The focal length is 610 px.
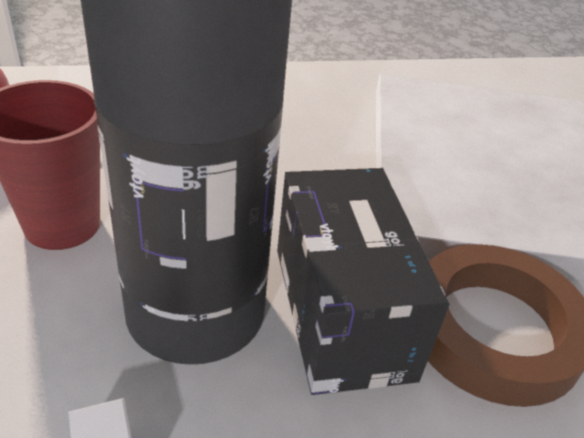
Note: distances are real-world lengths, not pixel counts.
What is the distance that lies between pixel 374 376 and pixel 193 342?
10.4 centimetres

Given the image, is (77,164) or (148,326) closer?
(148,326)

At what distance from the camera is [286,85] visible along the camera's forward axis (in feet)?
2.03

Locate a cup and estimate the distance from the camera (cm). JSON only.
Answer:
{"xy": [47, 168], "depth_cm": 36.6}

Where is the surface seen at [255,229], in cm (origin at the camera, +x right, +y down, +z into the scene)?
(-1.9, 0.5, 31.1)

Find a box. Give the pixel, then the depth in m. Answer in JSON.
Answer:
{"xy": [511, 179], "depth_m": 0.492}

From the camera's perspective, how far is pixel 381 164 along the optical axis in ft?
1.61

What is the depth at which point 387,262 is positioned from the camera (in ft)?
1.10

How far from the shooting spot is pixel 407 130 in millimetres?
535

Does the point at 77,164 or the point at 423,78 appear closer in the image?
the point at 77,164

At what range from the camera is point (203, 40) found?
22.9 cm

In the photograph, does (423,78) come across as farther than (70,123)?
Yes

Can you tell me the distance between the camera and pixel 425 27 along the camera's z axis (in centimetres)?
265.9

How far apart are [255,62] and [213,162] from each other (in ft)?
0.16

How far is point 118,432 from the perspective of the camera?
0.28 meters

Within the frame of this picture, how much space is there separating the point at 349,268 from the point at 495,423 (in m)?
0.12

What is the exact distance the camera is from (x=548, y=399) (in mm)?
357

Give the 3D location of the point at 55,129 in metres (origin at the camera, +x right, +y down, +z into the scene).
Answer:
(-0.161, -0.061, 0.420)

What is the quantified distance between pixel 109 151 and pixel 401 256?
0.537ft
